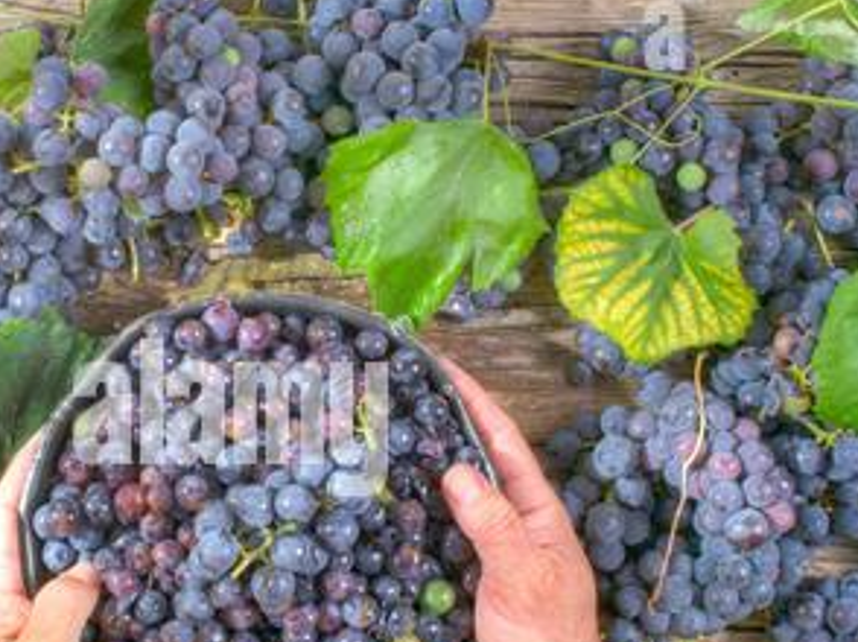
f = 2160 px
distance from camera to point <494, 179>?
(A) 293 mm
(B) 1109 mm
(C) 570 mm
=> B
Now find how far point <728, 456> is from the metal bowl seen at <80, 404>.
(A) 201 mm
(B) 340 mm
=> B
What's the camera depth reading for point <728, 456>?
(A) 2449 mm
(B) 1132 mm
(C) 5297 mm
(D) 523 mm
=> B
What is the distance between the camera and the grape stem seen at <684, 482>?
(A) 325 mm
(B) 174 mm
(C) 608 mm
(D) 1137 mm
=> D
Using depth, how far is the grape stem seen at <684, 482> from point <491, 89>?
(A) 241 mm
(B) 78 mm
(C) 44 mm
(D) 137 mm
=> A
